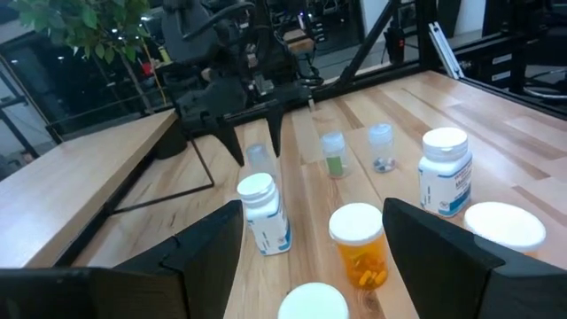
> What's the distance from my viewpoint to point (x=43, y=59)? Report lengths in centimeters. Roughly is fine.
Around 291 centimeters
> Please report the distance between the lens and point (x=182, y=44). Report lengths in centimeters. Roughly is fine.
Around 31 centimeters
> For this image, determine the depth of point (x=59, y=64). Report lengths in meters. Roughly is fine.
Around 2.98 meters
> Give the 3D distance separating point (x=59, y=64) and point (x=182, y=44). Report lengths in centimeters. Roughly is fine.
Around 362 centimeters
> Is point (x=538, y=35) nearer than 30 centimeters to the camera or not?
No
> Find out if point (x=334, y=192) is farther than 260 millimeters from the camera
Yes
